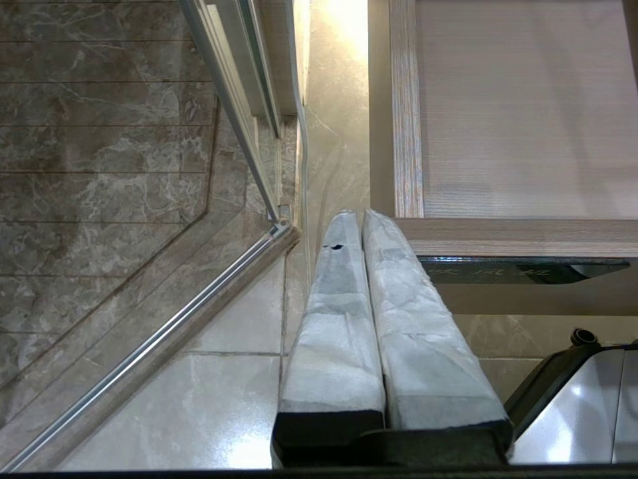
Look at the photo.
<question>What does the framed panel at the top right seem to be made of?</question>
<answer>It looks like wood or a wood-grain laminate.</answer>
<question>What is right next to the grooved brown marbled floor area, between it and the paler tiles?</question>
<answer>A shiny metal track on a raised sill runs along its edge, between it and the paler tiles.</answer>
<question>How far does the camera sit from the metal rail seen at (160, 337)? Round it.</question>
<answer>50 cm</answer>
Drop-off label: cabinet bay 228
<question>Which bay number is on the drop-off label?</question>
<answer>Bay 228</answer>
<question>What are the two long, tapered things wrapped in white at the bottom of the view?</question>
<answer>They look like the gripper's two fingers, wrapped in a white covering.</answer>
